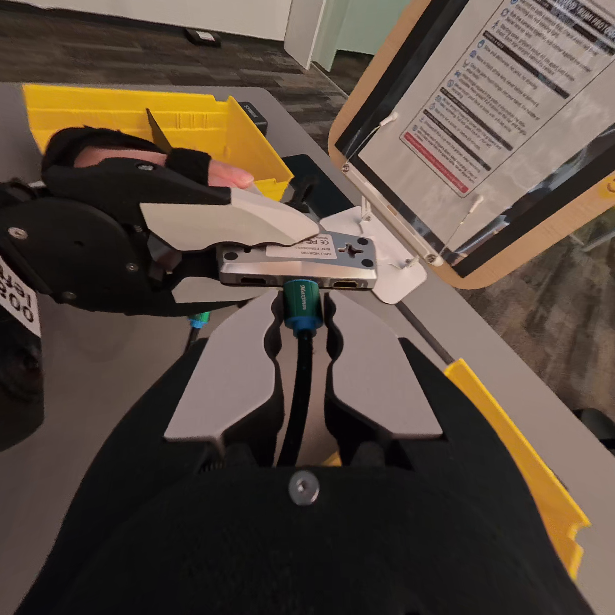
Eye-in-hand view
Q: How far from the camera would you say the switch seen at 299,262 is? Answer in cm. Roughly is fine. Spell it out.
A: Fifteen centimetres
Q: I'd like the distance from the camera to the point at 221,56. Answer in cm. Roughly is fine. Spell it out.
A: Two hundred twenty-seven centimetres
Q: Please determine whether the point at 600,305 is closer to the camera than the point at 388,317.
A: No
Q: Compute the depth of the point at 559,174 in camera coordinates. Answer in cm. Roughly is fine. Spell it out.
A: Twenty-nine centimetres
Q: Estimate the distance that separates the switch seen at 299,262 and the point at 388,317. Answer in cm. Roughly is fine. Spell it out.
A: Thirty-six centimetres
